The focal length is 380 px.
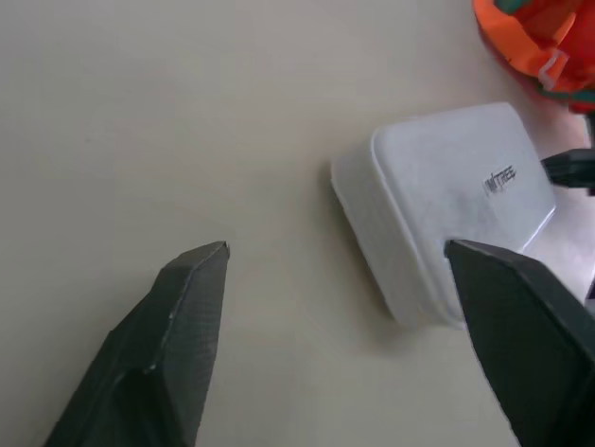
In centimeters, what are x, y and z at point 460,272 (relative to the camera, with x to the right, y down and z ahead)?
(4.1, 1.2, 9.4)

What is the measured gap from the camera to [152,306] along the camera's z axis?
0.065 metres

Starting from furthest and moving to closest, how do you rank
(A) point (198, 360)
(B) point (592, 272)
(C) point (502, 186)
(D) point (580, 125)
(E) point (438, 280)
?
(D) point (580, 125) > (B) point (592, 272) > (C) point (502, 186) > (E) point (438, 280) > (A) point (198, 360)

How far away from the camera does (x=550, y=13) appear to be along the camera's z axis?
0.350m

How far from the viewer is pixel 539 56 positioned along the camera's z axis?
34.7 centimetres

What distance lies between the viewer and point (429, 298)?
12.6cm

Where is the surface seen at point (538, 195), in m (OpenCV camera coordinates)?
(0.129, -0.015, 0.198)

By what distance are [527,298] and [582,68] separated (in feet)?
1.295

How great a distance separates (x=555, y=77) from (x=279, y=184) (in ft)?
1.152

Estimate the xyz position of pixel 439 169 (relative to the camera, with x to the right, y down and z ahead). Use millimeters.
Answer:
(56, -21, 148)

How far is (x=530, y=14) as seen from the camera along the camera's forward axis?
0.362 meters

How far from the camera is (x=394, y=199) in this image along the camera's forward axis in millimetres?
131

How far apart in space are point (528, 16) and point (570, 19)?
0.039m

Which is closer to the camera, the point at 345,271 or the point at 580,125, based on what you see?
the point at 345,271

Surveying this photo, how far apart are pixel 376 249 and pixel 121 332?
0.320 feet

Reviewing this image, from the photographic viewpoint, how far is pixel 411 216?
0.130 metres

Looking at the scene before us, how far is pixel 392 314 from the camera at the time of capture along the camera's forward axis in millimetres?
155

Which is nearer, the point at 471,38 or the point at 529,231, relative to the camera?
the point at 529,231

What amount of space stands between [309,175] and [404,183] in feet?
0.134

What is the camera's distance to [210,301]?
8.2 centimetres

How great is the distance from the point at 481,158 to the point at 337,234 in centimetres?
7.7

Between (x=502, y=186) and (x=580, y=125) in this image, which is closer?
(x=502, y=186)

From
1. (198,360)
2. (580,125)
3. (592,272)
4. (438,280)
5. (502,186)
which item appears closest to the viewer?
(198,360)
